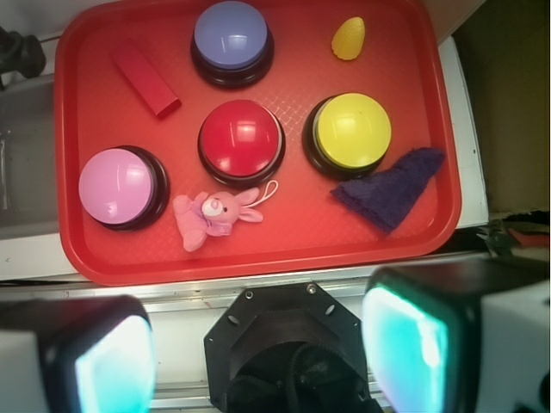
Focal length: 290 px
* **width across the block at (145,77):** 29 mm
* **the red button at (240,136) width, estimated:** 80 mm
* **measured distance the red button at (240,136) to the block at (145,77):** 124 mm
